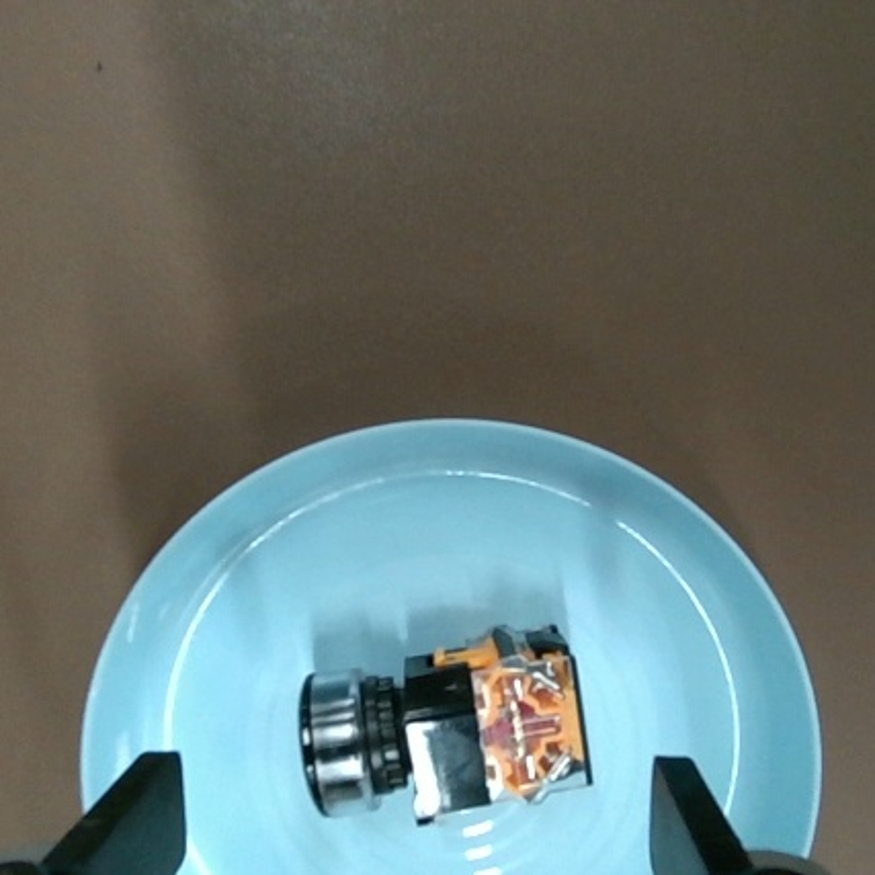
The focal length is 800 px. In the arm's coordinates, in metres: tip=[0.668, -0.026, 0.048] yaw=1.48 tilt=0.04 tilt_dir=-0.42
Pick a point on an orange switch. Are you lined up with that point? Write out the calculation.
Orange switch: pixel (451, 734)
Going straight down, the gripper lands at: (424, 756)
Error right in the picture: about 0.007 m
Error up in the picture: about 0.005 m
Picture right, in the arm's axes = (cos(yaw), sin(yaw)) = (cos(1.48), sin(1.48)) = (0.091, 0.996)
Picture up, in the arm's axes = (-sin(yaw), cos(yaw)) = (-0.996, 0.091)
Move = error right * picture right + error up * picture up = 0.007 * (0.091, 0.996) + 0.005 * (-0.996, 0.091) = (-0.004, 0.007) m
Goal = tip + move = (0.668, -0.026) + (-0.004, 0.007) = (0.664, -0.019) m
Distance to move = sqrt((-0.004)^2 + 0.007^2) = 0.008 m
Lined up (within 0.02 m)? 0.008 < 0.02, so yes
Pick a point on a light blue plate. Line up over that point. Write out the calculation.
Light blue plate: pixel (257, 595)
Going straight down, the gripper lands at: (424, 756)
Error right in the picture: about -0.044 m
Error up in the picture: about 0.033 m
Picture right, in the arm's axes = (cos(yaw), sin(yaw)) = (cos(1.48), sin(1.48)) = (0.091, 0.996)
Picture up, in the arm's axes = (-sin(yaw), cos(yaw)) = (-0.996, 0.091)
Move = error right * picture right + error up * picture up = -0.044 * (0.091, 0.996) + 0.033 * (-0.996, 0.091) = (-0.037, -0.041) m
Goal = tip + move = (0.668, -0.026) + (-0.037, -0.041) = (0.631, -0.067) m
Distance to move = sqrt((-0.037)^2 + (-0.041)^2) = 0.055 m
Lined up to begin with (within 0.02 m)? 0.055 >= 0.02, so no
